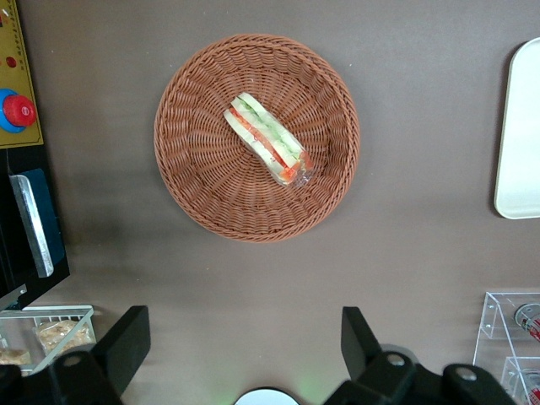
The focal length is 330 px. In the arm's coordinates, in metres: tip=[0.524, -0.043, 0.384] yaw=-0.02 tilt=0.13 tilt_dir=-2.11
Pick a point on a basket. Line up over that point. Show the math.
Basket: at (218, 181)
Spot straight below the gripper: (278, 174)
Offset right in the picture ≈ -0.096 m
Offset up in the picture ≈ -0.009 m
Picture right, in the arm's axes = (cos(yaw), sin(yaw)) = (cos(-0.02), sin(-0.02)) = (1.000, -0.020)
Picture up, in the arm's axes = (-sin(yaw), cos(yaw)) = (0.020, 1.000)
Move = offset right × picture right + offset up × picture up = -0.096 × (1.000, -0.020) + (-0.009) × (0.020, 1.000) = (-0.096, -0.007) m
New position = tip + move = (0.524, -0.043) + (-0.096, -0.007) = (0.428, -0.050) m
Distance to move = √((-0.096)² + (-0.007)²) = 0.096 m
Lined up to begin with (within 0.02 m)? 0.096 ≥ 0.02, so no
